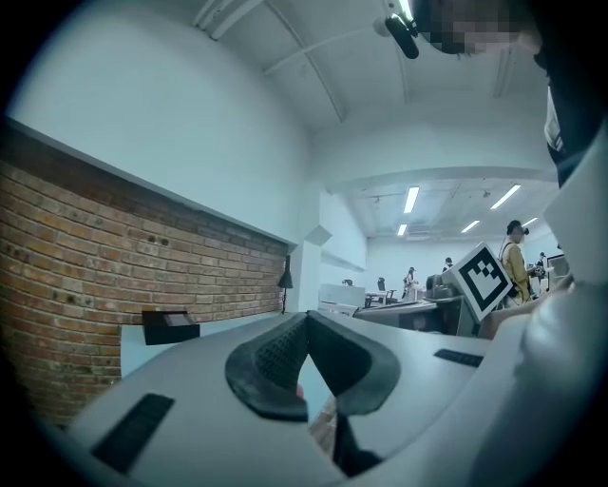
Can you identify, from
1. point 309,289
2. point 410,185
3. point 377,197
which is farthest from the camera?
point 377,197

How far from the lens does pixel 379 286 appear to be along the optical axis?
4188mm

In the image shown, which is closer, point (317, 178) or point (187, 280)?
point (187, 280)

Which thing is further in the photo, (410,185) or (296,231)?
(410,185)

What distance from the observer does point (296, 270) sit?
138.3 centimetres

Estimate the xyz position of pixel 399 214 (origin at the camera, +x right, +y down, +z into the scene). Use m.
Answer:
(2.773, -0.776, 3.766)

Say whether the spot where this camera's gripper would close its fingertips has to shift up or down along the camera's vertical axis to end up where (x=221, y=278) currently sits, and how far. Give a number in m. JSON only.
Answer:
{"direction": "down", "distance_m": 0.197}

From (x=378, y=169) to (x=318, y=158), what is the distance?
773 mm

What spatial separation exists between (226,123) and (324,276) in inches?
89.98

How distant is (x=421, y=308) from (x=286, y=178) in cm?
139.3

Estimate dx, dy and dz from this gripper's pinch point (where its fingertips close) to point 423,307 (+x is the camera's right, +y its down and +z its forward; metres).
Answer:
(0.120, 0.020, 0.012)

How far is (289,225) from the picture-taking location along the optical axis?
1.335 m

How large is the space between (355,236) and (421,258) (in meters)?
2.938

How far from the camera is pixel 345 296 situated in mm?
1739

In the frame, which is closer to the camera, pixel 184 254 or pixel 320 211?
pixel 184 254

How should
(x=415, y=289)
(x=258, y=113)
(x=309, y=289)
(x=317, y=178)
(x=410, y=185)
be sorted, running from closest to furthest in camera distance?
(x=258, y=113) → (x=309, y=289) → (x=317, y=178) → (x=410, y=185) → (x=415, y=289)

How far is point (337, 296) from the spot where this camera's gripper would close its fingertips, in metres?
1.865

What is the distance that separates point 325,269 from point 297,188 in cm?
145.9

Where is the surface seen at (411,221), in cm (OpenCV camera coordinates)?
(349.8, -64.5, 407.7)

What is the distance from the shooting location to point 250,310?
3.407ft

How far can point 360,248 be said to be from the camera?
4199 mm

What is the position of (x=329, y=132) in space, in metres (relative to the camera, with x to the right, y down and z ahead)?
(0.331, -1.519, 1.724)

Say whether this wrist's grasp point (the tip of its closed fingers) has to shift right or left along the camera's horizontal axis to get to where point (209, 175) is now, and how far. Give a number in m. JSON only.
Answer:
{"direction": "left", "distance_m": 0.547}

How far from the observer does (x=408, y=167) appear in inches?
45.47

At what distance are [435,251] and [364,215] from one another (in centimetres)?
312.2

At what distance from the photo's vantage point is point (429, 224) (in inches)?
160.98

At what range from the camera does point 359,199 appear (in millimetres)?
3273
